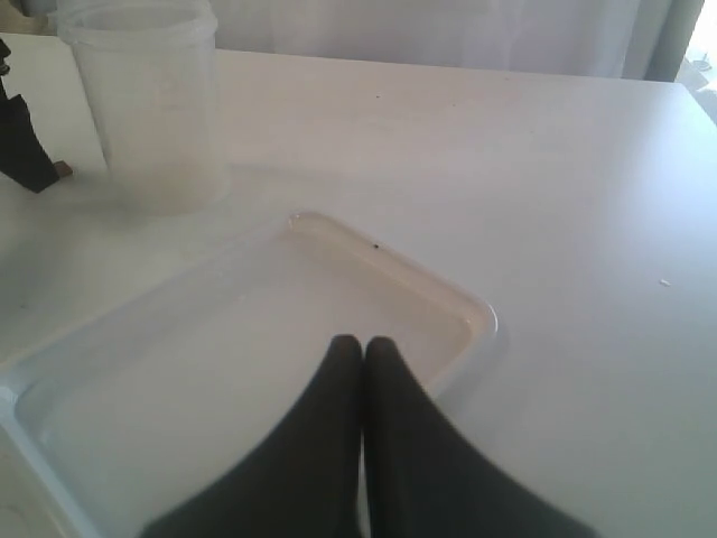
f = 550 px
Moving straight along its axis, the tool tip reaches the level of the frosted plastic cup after 22.2 cm.
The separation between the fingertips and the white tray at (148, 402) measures 18.8 cm.
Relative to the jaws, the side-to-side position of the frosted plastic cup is 11.6 cm left.
